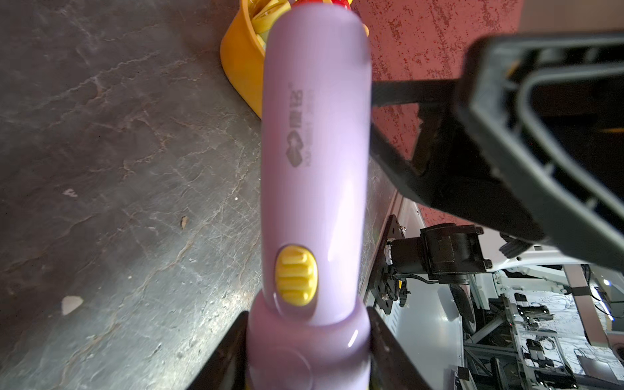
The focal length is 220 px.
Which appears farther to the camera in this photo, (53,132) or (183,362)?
(183,362)

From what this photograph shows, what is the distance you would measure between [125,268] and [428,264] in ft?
1.251

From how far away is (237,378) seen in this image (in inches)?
2.46

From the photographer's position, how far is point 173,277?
0.163 metres

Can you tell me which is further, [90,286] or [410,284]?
[410,284]

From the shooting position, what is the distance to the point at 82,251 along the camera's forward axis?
0.426ft

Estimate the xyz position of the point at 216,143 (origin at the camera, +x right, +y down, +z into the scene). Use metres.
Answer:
(-0.093, -0.047, 0.215)

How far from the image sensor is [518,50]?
1.93 inches

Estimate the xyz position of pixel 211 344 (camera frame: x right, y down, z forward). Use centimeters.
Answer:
(-7.8, 10.9, 17.4)

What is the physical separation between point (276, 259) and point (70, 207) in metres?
0.149

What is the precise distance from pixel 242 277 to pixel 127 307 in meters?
0.084

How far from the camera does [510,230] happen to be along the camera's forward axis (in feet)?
0.324

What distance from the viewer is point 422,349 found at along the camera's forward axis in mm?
497

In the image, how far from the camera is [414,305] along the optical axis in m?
0.514

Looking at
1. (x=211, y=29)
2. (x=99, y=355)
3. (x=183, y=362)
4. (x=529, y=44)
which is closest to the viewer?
(x=529, y=44)

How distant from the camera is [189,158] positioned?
0.192 meters

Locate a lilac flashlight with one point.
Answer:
[314,167]

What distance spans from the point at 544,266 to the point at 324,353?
16.57 inches
